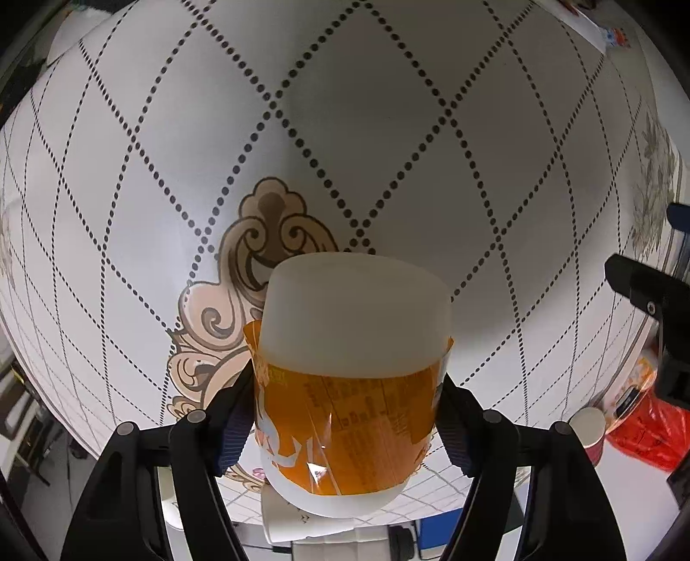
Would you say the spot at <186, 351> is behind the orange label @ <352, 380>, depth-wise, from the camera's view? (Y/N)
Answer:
Y.
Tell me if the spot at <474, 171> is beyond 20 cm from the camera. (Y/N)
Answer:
N.
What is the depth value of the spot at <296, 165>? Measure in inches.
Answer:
3.5 in.
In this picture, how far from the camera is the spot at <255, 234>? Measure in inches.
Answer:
4.0 in.
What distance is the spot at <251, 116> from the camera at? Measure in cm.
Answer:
7.7 cm.
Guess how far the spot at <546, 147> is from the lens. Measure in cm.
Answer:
8.5 cm.
